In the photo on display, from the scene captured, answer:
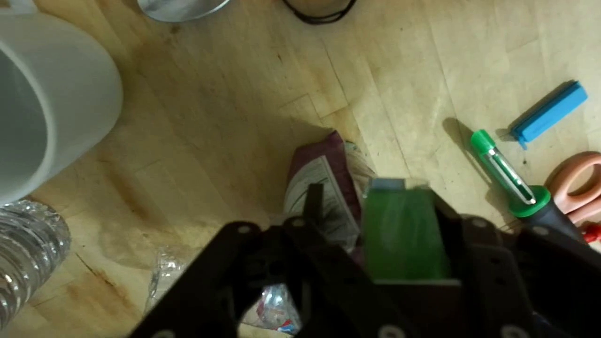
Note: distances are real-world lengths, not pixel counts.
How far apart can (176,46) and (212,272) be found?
0.18 m

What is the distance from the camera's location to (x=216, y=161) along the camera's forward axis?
25.3 cm

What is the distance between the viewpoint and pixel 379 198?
136 mm

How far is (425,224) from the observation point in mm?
125

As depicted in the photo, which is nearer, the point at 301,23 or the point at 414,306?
the point at 414,306

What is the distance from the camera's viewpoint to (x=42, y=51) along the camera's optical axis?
138 millimetres

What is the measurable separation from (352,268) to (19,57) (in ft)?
0.45

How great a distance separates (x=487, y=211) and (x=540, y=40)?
13.7cm

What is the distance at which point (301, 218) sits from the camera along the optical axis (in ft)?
0.42

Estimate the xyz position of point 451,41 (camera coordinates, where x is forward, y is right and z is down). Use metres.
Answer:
(0.238, 0.102, -0.089)

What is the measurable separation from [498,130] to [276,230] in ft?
0.71

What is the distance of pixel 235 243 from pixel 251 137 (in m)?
0.15

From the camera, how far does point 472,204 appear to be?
28.8cm

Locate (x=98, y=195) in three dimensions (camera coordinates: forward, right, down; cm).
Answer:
(25.3, -15.0, 1.8)

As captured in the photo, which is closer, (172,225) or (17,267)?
(17,267)

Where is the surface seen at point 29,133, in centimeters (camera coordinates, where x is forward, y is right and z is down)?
(19.9, -15.8, -2.1)

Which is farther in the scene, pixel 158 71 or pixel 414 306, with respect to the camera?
pixel 158 71

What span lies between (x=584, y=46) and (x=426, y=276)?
24.5 cm

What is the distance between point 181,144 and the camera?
0.25 m

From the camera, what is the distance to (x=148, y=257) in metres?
0.28

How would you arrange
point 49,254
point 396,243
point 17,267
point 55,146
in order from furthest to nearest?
point 49,254 > point 17,267 > point 55,146 > point 396,243

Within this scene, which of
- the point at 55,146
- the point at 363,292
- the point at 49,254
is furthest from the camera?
the point at 49,254

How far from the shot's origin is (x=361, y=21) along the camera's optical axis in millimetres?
228
